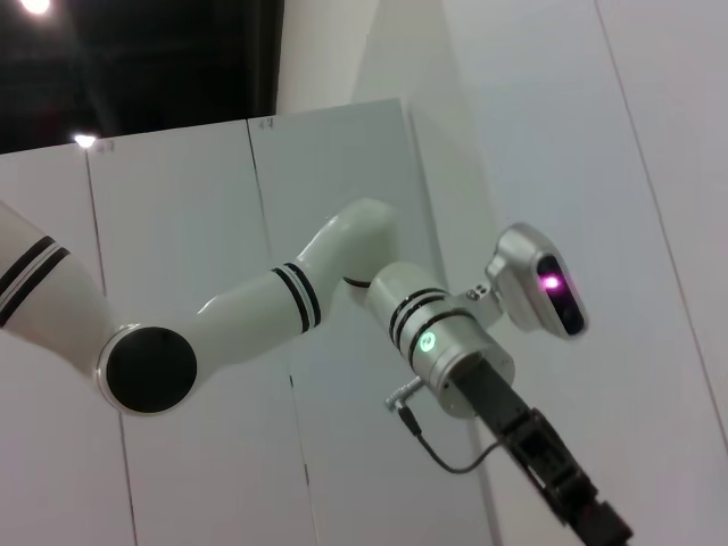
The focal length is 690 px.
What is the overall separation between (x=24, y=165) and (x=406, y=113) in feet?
3.006

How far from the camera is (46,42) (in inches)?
167.06

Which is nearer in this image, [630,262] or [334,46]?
[630,262]

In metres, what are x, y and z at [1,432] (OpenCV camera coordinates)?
(-0.794, 0.337, 1.493)

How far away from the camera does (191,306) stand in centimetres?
159.3

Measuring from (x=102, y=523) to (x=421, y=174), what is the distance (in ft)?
3.464

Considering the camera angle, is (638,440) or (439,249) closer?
(638,440)

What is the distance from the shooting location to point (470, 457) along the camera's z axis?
61.00 inches

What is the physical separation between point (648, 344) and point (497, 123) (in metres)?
0.437

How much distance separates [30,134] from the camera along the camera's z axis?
493.2 centimetres

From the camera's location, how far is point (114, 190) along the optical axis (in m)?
1.635

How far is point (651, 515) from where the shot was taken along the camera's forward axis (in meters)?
0.849

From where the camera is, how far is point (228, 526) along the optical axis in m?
1.499

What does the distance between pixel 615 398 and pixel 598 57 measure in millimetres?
419

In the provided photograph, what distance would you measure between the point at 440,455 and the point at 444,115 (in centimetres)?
75.1

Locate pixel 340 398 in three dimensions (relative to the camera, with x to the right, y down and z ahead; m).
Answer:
(-0.070, 0.280, 1.569)

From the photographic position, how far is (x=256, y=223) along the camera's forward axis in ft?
5.377

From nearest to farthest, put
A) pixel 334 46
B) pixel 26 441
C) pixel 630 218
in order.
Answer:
pixel 630 218 → pixel 26 441 → pixel 334 46

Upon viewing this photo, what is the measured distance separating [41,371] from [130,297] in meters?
0.243

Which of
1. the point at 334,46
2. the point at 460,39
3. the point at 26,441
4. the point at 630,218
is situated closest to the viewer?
the point at 630,218

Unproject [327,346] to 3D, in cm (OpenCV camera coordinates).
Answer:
(-10.3, 16.3, 159.1)

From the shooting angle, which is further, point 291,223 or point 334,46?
point 334,46

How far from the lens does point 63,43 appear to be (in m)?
4.294
